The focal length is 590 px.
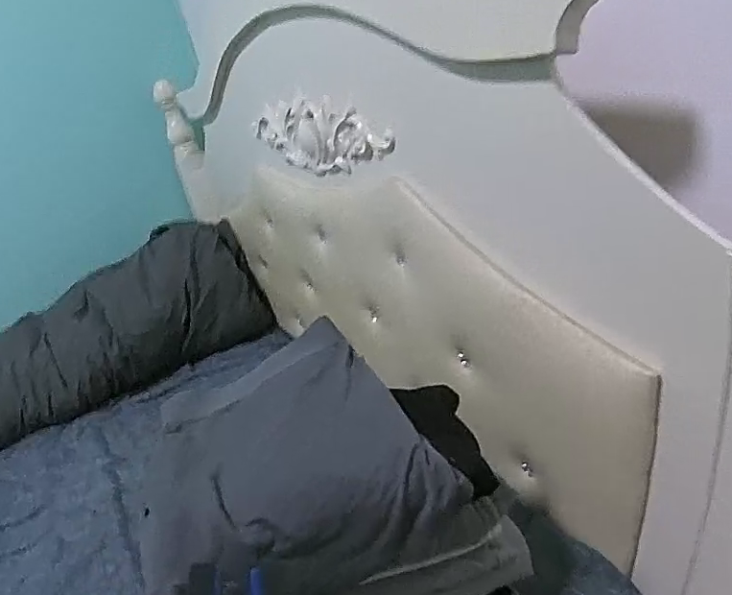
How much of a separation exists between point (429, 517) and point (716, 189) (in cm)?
34.7

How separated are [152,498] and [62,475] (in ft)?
2.21

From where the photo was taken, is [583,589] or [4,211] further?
[4,211]

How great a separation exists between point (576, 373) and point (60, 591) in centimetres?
65.9

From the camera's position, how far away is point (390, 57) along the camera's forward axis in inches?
22.04

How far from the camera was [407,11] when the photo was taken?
490 mm

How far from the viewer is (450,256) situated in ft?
1.97

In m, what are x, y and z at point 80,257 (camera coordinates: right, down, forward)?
(-0.672, -0.118, 1.302)

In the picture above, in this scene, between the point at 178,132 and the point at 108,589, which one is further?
the point at 178,132

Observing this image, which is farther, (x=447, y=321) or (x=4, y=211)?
(x=4, y=211)

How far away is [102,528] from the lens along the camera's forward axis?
2.384 ft

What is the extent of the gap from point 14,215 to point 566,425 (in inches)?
49.15

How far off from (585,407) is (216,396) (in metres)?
0.32

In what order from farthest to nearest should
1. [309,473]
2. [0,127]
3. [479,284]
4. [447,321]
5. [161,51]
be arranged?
[161,51] > [0,127] > [447,321] > [479,284] > [309,473]

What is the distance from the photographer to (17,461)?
931mm

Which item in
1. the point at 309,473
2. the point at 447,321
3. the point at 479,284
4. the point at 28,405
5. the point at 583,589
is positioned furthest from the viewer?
the point at 28,405

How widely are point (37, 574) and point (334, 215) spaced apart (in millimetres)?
637

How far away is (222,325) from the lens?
108.6 centimetres

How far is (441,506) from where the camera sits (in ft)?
1.15

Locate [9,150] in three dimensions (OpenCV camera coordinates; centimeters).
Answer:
(-79.0, -38.7, 116.9)

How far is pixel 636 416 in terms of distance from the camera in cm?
43.9

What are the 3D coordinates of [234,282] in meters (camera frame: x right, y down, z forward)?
(-0.243, -0.030, 1.090)

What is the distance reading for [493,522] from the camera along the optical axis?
414mm
